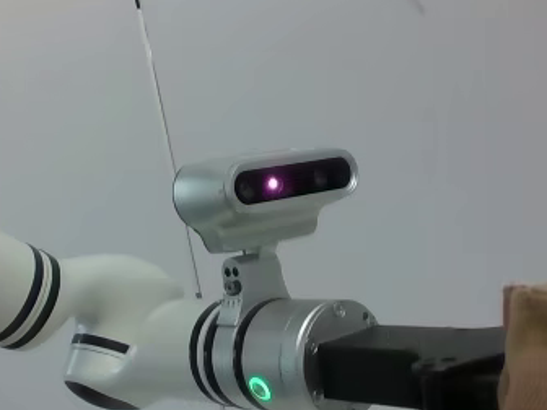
For the log: distance between point (541,257) and point (65,173) (m)? Round it. Leave out the unit.
0.42
Estimate how far from the lens point (106,41) is. (in m) Round it. Leave out the unit.
0.82
In terms of distance to the camera, which is greater: point (236,293) or point (380,288)?
point (380,288)
What is the true 3D distance from point (236,293) to point (101,82) (m)? Round it. Leave out the unit.
0.36
Does point (541,257) sit beyond the 2 meters mark from the camera?
no
Camera distance of point (101,82) (m)? Round it. Leave out the unit.
0.82
Can you measure point (380,288) to point (132,26) (m)? Round it. Leave out the unit.
0.31
